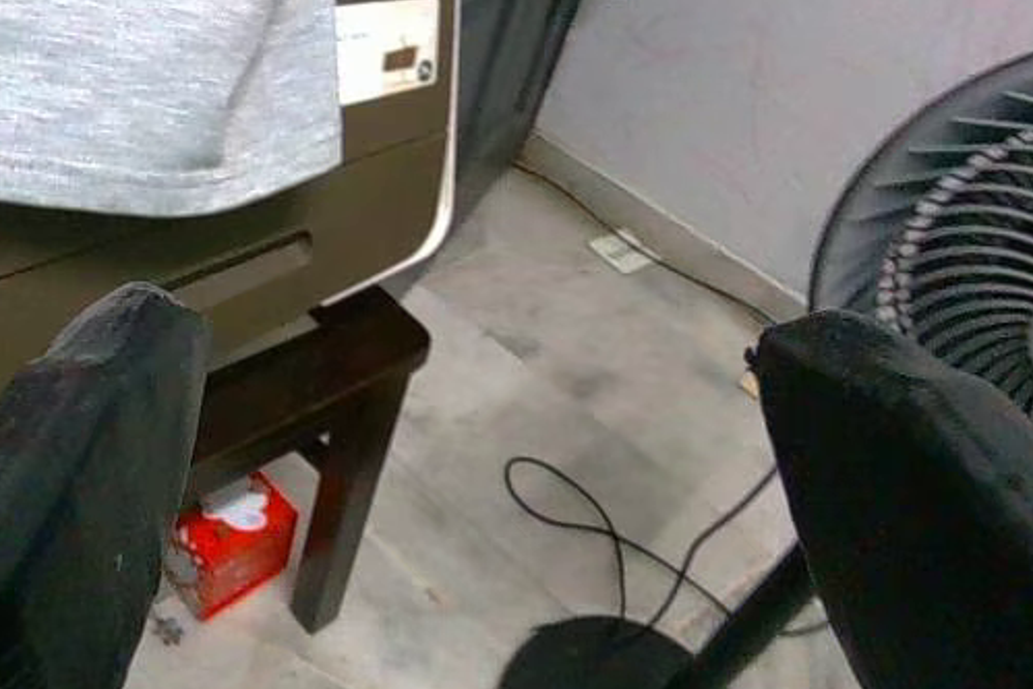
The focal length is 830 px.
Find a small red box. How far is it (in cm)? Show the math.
Location: (234, 538)
Opposite edges: (172, 581), (289, 503)
Size in pixels = sqrt((289 - 172)^2 + (581 - 503)^2) = 141 px
Physical size: about 14.6 cm
Depth = focal length * physical size / size in pixels = 830 * 14.6 / 141 = 85.9 cm
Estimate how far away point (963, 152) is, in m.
0.387
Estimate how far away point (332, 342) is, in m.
0.594
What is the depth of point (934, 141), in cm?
39.2
